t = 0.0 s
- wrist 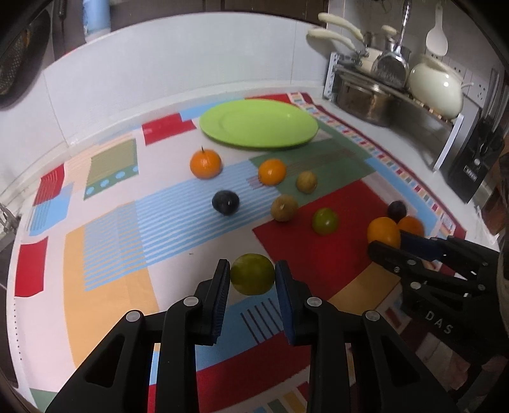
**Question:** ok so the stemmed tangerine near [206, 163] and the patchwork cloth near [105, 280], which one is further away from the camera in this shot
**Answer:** I think the stemmed tangerine.

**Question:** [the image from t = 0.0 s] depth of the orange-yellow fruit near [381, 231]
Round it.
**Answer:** 14 cm.

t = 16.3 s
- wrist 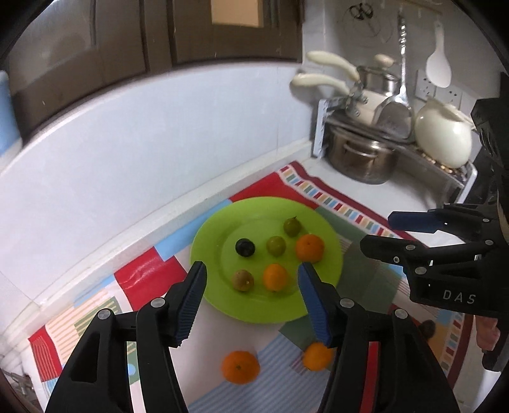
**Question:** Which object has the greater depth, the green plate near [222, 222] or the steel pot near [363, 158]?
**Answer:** The steel pot is more distant.

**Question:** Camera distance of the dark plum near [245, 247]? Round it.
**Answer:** Approximately 27 cm.

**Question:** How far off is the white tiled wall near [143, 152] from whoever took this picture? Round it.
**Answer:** Around 22 cm.

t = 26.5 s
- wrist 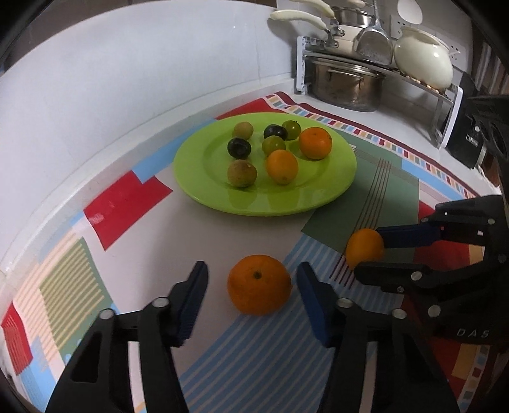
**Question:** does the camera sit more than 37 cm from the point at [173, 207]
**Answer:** No

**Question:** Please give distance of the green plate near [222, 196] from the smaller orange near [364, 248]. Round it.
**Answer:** That's roughly 12 cm.

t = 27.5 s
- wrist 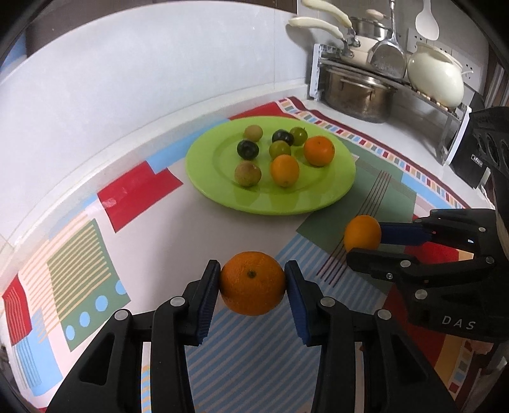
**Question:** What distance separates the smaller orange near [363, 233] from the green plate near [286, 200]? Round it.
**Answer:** Around 8 cm, point to point.

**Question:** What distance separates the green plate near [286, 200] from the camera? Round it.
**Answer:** The camera is 19 cm from the green plate near [286, 200].

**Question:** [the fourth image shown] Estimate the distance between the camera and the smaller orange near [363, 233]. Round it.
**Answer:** Somewhere near 13 cm.

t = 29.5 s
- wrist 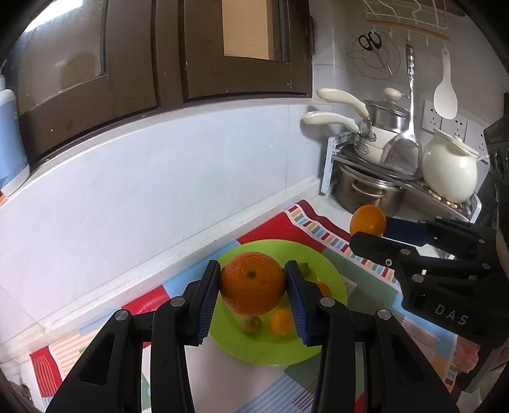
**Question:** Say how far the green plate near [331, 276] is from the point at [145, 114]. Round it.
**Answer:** Approximately 37 cm.

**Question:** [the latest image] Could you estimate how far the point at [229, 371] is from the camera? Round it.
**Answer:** It's about 19 cm away.

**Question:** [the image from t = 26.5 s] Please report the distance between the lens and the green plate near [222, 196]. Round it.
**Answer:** Close to 17 cm.

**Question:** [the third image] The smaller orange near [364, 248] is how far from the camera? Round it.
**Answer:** 12 cm.

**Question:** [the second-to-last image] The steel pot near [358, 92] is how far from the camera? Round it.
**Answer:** Approximately 32 cm.

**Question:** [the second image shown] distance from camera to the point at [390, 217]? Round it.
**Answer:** Its depth is about 15 cm.

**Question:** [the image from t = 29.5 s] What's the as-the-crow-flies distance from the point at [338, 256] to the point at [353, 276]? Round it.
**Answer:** Close to 5 cm.

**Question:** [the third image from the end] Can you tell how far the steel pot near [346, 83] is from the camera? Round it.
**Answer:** 32 cm.

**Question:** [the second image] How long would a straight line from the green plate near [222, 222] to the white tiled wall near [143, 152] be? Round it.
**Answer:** roughly 16 cm

